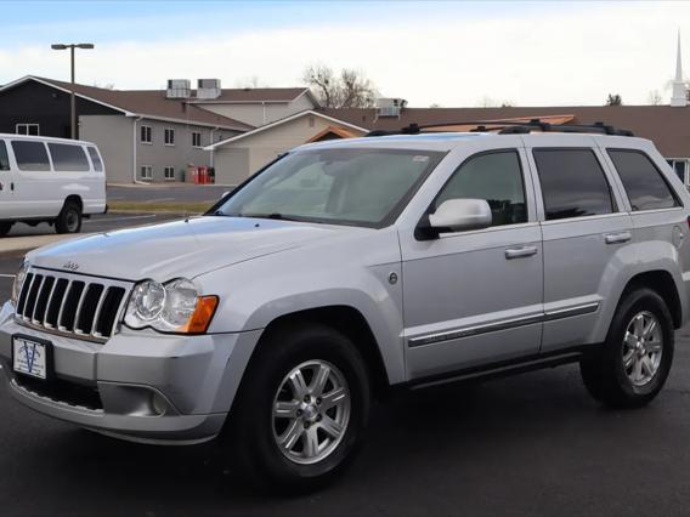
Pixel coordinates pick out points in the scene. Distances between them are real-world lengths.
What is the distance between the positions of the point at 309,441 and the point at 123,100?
5891cm

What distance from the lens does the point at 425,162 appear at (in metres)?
5.42

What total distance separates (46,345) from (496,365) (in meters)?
2.51

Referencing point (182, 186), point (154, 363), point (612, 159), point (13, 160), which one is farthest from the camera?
point (182, 186)

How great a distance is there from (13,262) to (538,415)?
11023 mm

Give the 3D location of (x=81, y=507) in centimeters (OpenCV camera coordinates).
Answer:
(-123, 117, 442)

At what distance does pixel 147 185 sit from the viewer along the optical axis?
5606 centimetres

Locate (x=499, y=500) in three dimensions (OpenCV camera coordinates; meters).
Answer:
(0.75, 1.18, 4.57)

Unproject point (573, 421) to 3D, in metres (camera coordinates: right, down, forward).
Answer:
(1.48, 1.05, 6.08)

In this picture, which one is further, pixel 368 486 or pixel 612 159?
pixel 612 159

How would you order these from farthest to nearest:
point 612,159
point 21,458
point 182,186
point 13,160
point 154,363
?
point 182,186 > point 13,160 > point 612,159 > point 21,458 > point 154,363

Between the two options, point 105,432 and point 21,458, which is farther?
point 21,458

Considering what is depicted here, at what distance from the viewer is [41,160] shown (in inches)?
757

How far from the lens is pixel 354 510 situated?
4.43 meters

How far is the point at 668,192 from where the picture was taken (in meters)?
6.78

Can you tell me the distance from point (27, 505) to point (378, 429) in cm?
221

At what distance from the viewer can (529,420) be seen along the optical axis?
20.0 feet

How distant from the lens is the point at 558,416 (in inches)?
244

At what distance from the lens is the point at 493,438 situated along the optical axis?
5656 millimetres

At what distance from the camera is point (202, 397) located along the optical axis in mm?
4214

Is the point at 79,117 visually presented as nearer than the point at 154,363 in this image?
No

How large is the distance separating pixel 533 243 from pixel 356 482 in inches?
71.4

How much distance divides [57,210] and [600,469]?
54.9ft
